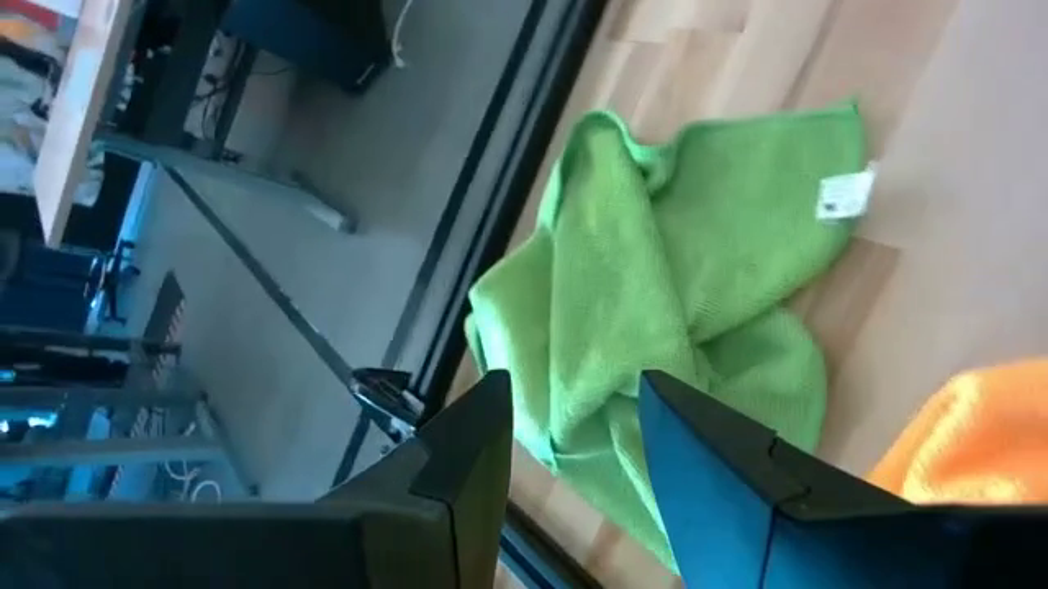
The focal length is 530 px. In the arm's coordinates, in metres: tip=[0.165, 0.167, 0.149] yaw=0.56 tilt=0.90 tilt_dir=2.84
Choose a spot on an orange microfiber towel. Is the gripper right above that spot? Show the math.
Orange microfiber towel: at (966, 457)
Spot straight below the gripper: (796, 425)
Offset right in the image ≈ 0.058 m
Offset up in the image ≈ -0.014 m
Image right, in the arm's axes = (cos(yaw), sin(yaw)) = (cos(0.56), sin(0.56)) = (0.847, 0.531)
Image up, in the arm's axes = (-sin(yaw), cos(yaw)) = (-0.531, 0.847)
Move = offset right × image right + offset up × image up = 0.058 × (0.847, 0.531) + (-0.014) × (-0.531, 0.847) = (0.057, 0.019) m
New position = tip + move = (0.165, 0.167) + (0.057, 0.019) = (0.222, 0.186) m
Distance to move = √(0.057² + 0.019²) = 0.060 m
Lined up (within 0.02 m)? 0.060 ≥ 0.02, so no
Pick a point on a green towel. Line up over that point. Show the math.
Green towel: at (672, 251)
Spot straight below the gripper: (796, 425)
Offset right in the image ≈ -0.037 m
Offset up in the image ≈ 0.082 m
Image right, in the arm's axes = (cos(yaw), sin(yaw)) = (cos(0.56), sin(0.56)) = (0.847, 0.531)
Image up, in the arm's axes = (-sin(yaw), cos(yaw)) = (-0.531, 0.847)
Move = offset right × image right + offset up × image up = -0.037 × (0.847, 0.531) + 0.082 × (-0.531, 0.847) = (-0.075, 0.050) m
New position = tip + move = (0.165, 0.167) + (-0.075, 0.050) = (0.090, 0.217) m
Distance to move = √((-0.075)² + 0.050²) = 0.090 m
Lined up already (within 0.02 m)? 0.090 ≥ 0.02, so no
